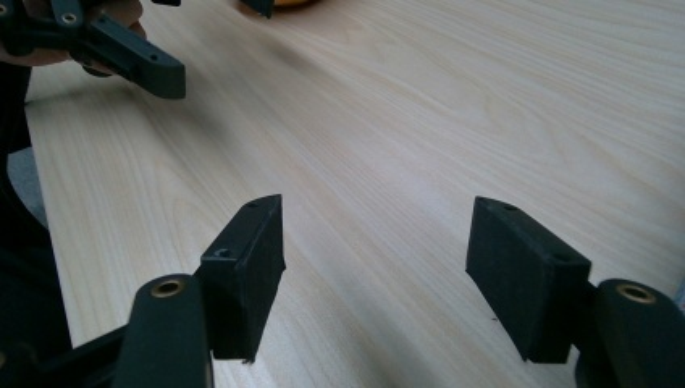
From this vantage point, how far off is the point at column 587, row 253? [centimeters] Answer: Somewhere near 14.5 cm.
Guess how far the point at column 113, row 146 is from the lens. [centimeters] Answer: Its depth is about 24.0 cm.
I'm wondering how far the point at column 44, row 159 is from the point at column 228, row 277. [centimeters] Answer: approx 26.1 cm
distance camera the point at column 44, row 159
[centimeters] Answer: Somewhere near 24.3 cm.
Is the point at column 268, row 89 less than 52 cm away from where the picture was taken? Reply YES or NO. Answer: YES
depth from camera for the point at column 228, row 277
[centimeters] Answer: Around 6.6 cm.
